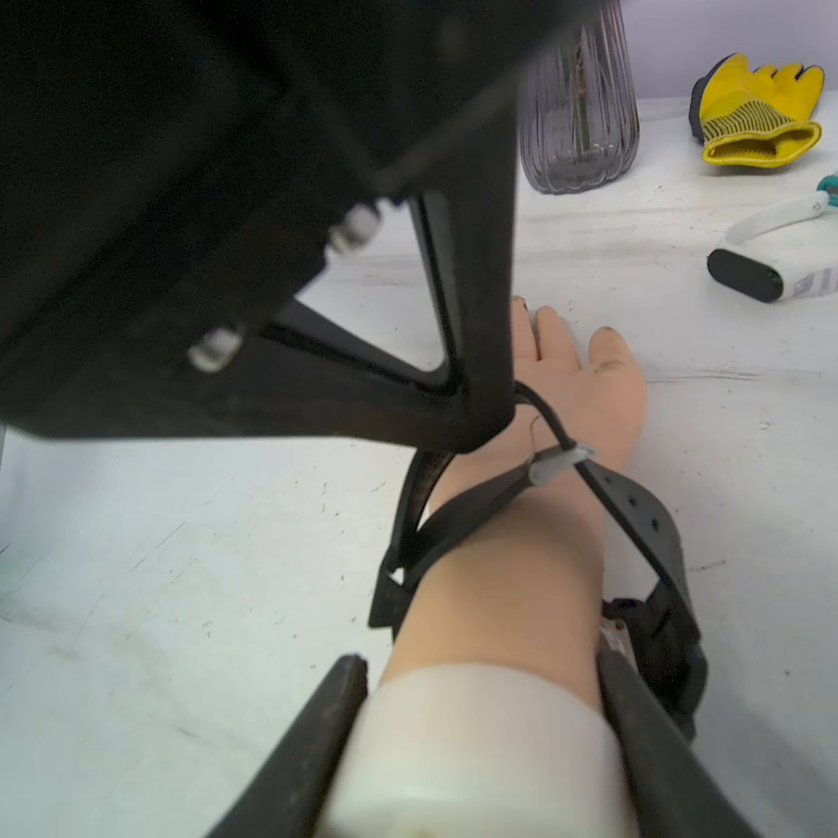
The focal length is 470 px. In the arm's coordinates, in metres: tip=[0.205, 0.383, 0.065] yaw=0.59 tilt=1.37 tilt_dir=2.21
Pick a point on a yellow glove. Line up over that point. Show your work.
Yellow glove: pixel (749, 114)
Going straight down, the gripper lands at: (476, 677)
Gap right in the image ≈ 0.205 m
Gap up in the image ≈ 0.358 m
Image right, in the arm's axes = (cos(yaw), sin(yaw)) = (cos(0.59), sin(0.59)) = (0.831, 0.556)
Image up, in the arm's axes = (-sin(yaw), cos(yaw)) = (-0.556, 0.831)
Move = gap right * image right + gap up * image up = 0.205 * (0.831, 0.556) + 0.358 * (-0.556, 0.831) = (-0.029, 0.411) m
New position = tip + move = (0.205, 0.383) + (-0.029, 0.411) = (0.176, 0.794) m
Distance to move = sqrt((-0.029)^2 + 0.411^2) = 0.412 m
Lined up to begin with (within 0.02 m)? 0.412 >= 0.02, so no
